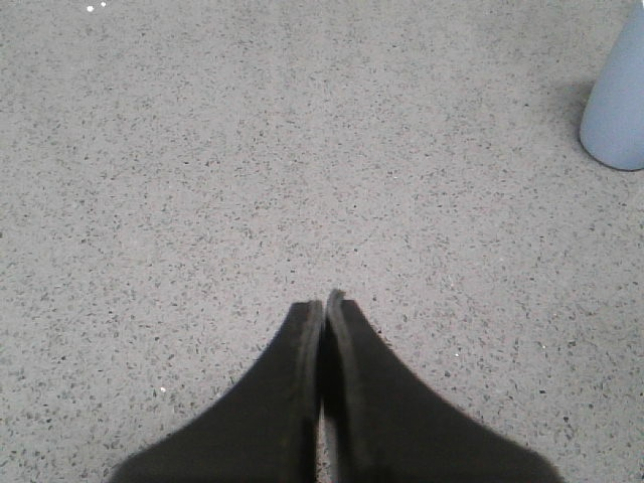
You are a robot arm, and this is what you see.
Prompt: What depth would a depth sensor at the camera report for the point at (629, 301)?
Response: It's roughly 11.2 inches from the lens.

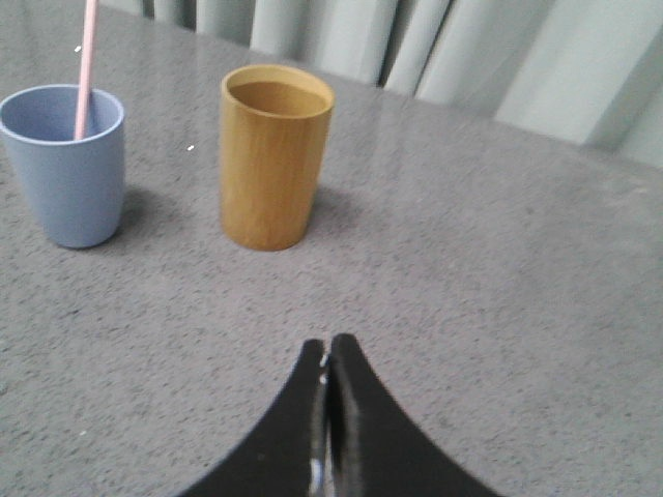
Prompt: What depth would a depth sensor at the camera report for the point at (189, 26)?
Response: It's roughly 30.0 inches from the lens.

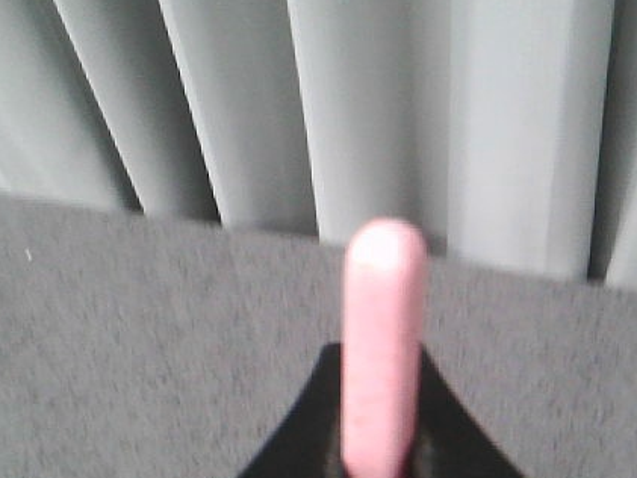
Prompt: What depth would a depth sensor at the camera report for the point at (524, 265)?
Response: It's roughly 19.0 inches from the lens.

